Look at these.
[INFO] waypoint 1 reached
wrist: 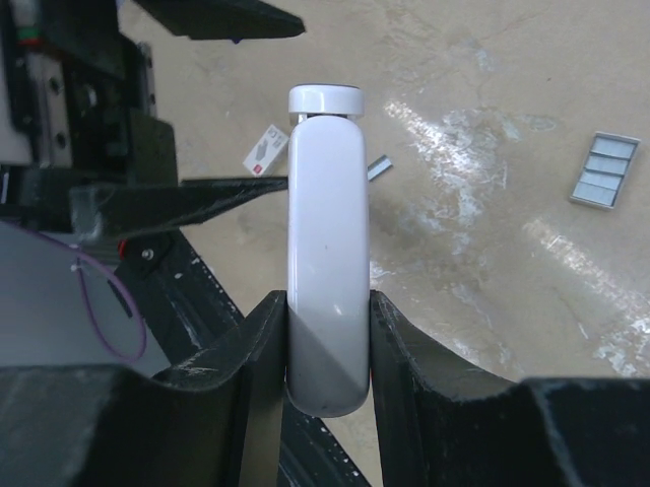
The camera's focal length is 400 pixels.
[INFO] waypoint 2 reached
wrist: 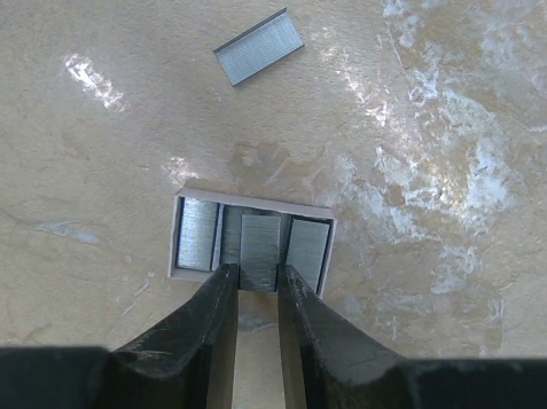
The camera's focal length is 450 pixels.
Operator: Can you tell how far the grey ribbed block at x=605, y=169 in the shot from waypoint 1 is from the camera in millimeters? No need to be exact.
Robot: 299
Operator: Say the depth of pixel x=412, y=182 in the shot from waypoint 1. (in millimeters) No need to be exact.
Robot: 369
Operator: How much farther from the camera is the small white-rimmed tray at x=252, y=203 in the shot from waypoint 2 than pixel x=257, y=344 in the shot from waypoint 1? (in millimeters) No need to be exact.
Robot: 62
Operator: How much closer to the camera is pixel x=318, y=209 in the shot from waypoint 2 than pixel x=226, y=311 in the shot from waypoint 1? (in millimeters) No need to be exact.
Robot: 286
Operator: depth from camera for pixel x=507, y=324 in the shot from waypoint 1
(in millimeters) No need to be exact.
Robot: 325
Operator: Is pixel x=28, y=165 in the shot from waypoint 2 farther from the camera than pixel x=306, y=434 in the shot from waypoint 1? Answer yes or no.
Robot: no
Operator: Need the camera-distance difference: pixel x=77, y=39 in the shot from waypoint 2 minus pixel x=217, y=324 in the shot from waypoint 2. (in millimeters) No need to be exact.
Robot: 56
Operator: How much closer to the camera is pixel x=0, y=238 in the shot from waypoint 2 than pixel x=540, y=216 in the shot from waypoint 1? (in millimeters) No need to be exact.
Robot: 158
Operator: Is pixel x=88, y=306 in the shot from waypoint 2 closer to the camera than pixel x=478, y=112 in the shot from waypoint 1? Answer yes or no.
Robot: yes
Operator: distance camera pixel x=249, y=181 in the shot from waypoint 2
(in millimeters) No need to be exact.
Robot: 158
